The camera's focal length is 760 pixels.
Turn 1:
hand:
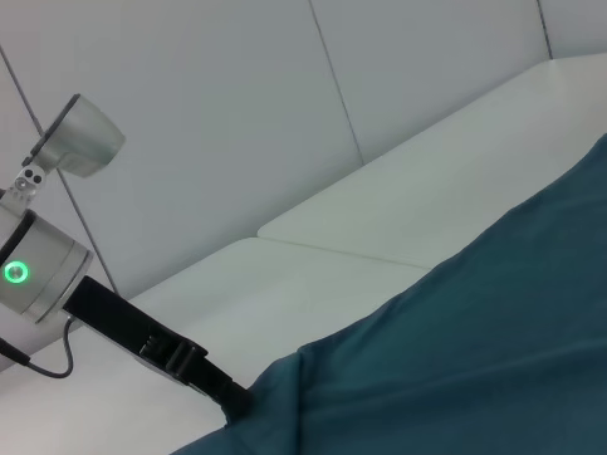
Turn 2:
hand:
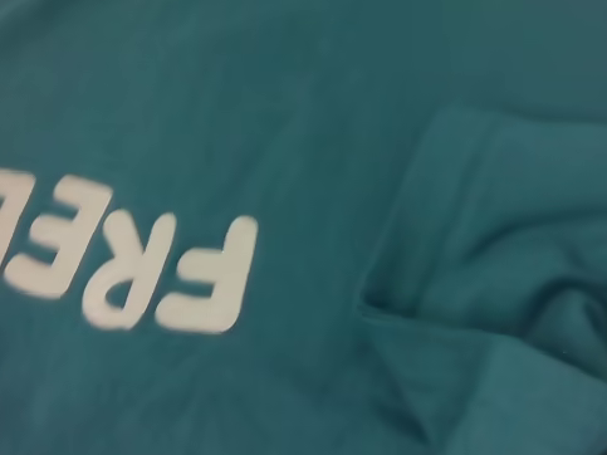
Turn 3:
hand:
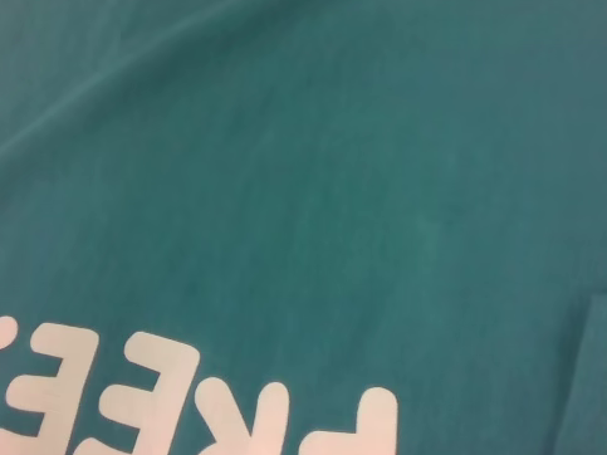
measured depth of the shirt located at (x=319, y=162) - 0.295 metres
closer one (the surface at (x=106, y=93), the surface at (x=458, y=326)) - The surface at (x=458, y=326)
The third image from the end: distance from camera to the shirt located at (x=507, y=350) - 0.521 metres
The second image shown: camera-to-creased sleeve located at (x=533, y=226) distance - 0.261 metres
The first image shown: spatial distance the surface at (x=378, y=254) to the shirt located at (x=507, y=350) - 0.247 metres
